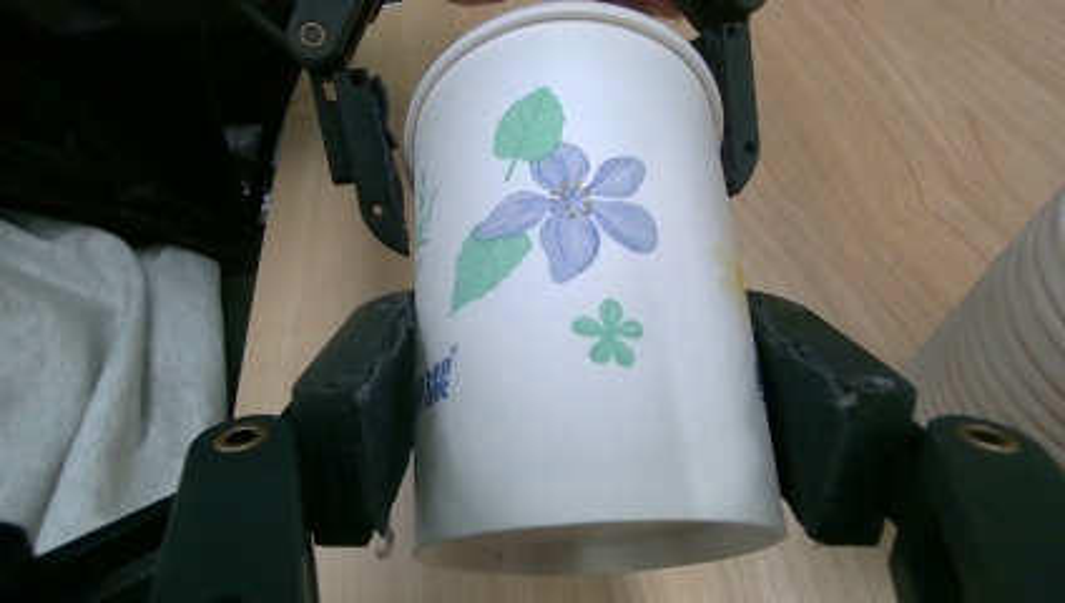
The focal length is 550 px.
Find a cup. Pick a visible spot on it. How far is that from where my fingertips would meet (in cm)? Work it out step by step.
Where the fingertips would meet: at (574, 343), depth ≈ 11.2 cm
Cup: at (578, 312), depth ≈ 7.3 cm
Forward = object depth - fingertip depth = 7.3 - 11.2 = -3.9 cm
Right of the fingertips ≈ -0.2 cm
Down from the fingertips ≈ -0.7 cm
Straight-line distance = sqrt(forward^2 + right^2 + down^2) = sqrt((-3.9)^2 + (-0.2)^2 + (-0.7)^2) = 4.0 cm
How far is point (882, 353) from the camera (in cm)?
19.6
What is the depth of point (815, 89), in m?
0.280
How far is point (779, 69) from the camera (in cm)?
29.2
